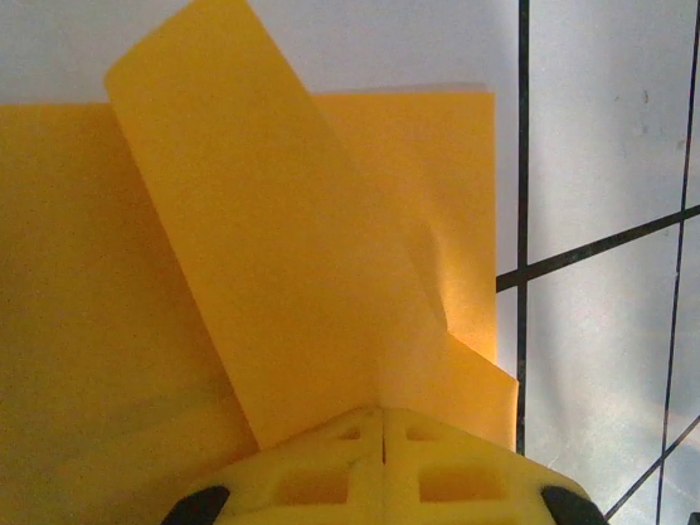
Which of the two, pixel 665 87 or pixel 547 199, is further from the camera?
pixel 665 87

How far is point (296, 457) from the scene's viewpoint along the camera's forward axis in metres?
0.073

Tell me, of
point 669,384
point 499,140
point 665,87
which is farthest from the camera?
point 669,384

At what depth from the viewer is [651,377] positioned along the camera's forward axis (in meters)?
0.179

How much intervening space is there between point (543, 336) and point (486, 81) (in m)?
0.067

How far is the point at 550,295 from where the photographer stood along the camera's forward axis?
0.127m

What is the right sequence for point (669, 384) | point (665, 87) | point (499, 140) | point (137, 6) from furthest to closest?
1. point (669, 384)
2. point (665, 87)
3. point (499, 140)
4. point (137, 6)

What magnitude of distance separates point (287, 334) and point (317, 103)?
3.5cm

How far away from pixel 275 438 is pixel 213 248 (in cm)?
3.2

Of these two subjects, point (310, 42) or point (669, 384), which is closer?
point (310, 42)

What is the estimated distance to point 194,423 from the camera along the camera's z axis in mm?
73

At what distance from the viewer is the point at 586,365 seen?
0.146 metres

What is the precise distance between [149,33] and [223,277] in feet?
0.105

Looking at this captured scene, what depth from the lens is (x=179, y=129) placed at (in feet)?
0.204

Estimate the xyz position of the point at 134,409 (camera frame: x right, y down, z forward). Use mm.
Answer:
(-29, 20, 67)

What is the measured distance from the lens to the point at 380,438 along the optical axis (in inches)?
3.08

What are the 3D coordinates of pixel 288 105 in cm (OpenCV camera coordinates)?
(-0.8, -2.2, 6.9)

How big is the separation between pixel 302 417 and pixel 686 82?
0.552 ft

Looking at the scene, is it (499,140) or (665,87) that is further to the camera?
(665,87)

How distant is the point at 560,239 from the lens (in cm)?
12.6

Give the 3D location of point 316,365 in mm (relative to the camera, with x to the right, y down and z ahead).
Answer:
(-5, 16, 79)

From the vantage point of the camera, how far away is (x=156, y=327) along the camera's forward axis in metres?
0.067
